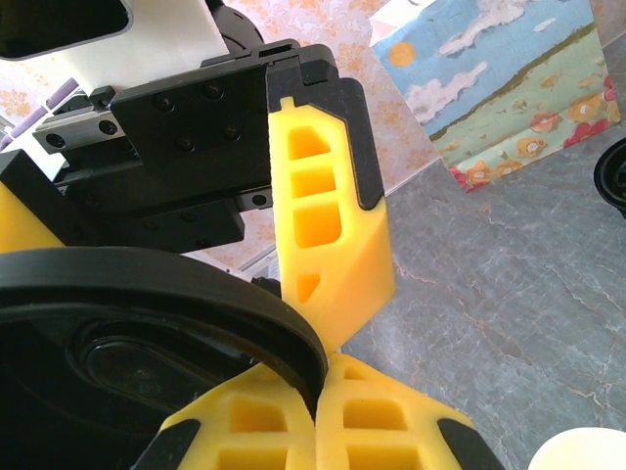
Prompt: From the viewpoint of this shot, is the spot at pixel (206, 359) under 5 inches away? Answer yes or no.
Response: Yes

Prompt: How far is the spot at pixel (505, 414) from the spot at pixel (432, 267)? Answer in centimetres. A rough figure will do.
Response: Best guess: 21 centimetres.

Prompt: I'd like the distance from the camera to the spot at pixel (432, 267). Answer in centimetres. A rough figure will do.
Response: The spot at pixel (432, 267) sits about 54 centimetres away.

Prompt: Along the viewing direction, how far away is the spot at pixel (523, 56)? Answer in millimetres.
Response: 437 millimetres or so.

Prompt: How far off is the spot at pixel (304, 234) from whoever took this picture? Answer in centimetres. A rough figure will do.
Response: I'd say 9 centimetres.

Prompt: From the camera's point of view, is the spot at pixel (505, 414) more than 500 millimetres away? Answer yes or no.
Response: No

